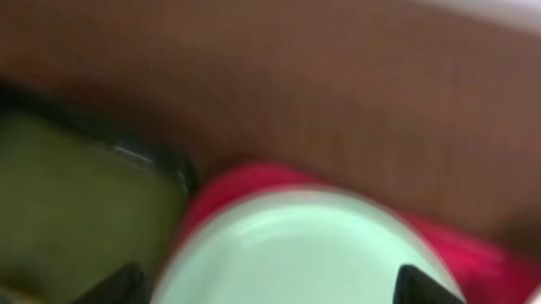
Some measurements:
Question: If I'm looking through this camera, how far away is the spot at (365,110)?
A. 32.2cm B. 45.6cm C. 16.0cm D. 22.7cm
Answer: A

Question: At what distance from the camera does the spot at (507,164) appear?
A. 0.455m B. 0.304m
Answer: B

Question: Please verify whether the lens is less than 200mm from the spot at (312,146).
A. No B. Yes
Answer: A

